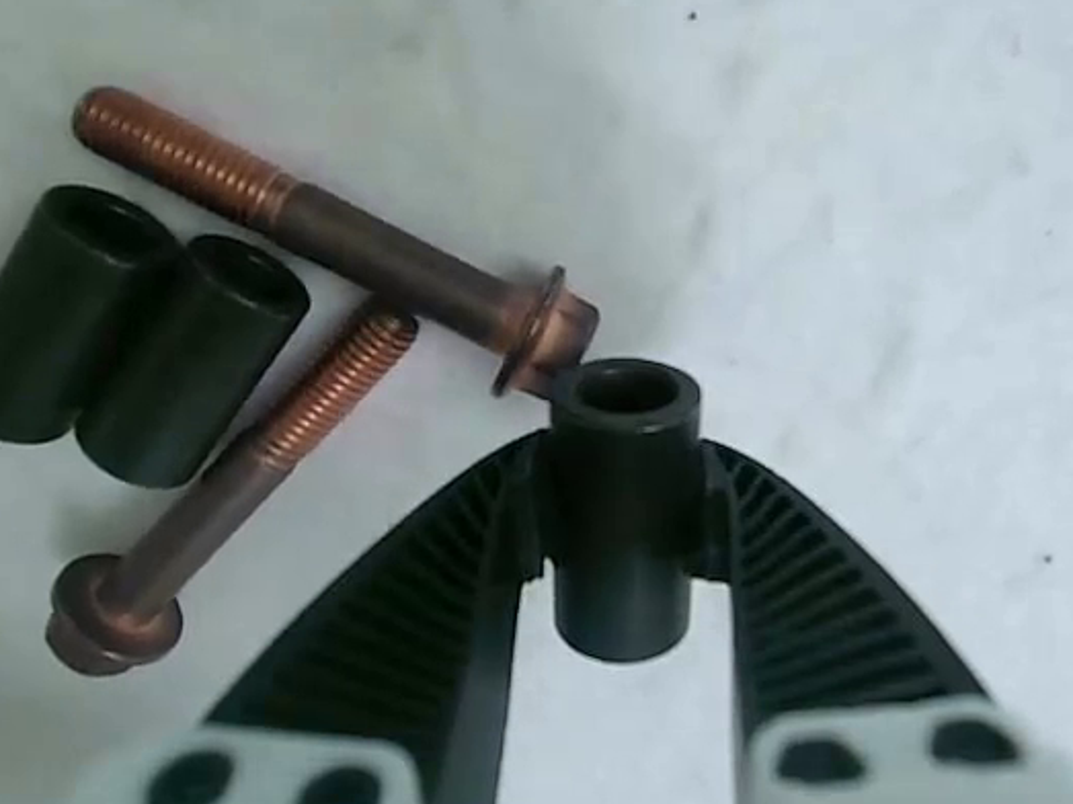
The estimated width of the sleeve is 2 cm.
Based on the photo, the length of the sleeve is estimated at 4 cm.
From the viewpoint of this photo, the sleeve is 12 cm away.
